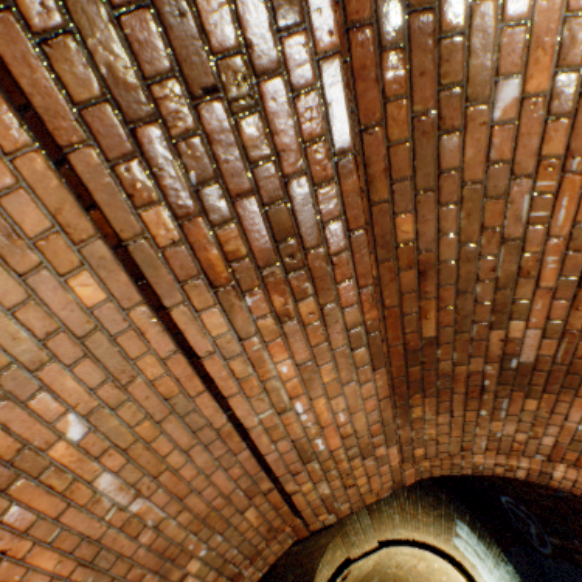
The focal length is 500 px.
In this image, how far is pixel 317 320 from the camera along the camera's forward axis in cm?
218

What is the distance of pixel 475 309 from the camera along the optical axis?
2474 millimetres

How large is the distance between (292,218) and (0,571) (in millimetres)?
1762

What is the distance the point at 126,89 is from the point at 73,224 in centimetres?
48

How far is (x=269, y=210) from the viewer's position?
1753 mm

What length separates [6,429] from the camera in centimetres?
180

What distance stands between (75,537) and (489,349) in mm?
2281

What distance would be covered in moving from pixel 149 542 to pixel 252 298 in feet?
5.16

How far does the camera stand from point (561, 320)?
2.42 m

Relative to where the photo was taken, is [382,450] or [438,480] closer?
[382,450]

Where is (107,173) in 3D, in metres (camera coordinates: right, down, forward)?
(-0.50, -0.31, 1.51)

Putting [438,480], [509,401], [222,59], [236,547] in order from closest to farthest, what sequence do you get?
[222,59]
[509,401]
[236,547]
[438,480]

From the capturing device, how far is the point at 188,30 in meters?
1.36

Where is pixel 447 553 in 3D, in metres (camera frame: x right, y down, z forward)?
(4.09, 6.85, 11.76)

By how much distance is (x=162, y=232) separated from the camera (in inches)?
65.8

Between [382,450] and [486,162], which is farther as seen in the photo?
[382,450]

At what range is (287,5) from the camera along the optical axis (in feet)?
4.60

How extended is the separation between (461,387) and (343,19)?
2184 millimetres

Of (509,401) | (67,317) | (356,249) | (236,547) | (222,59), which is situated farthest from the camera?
(236,547)

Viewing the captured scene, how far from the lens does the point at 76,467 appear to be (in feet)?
6.81

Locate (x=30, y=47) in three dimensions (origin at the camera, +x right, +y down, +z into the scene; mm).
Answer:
(-575, -531, 1285)

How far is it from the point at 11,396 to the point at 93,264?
1.77 feet
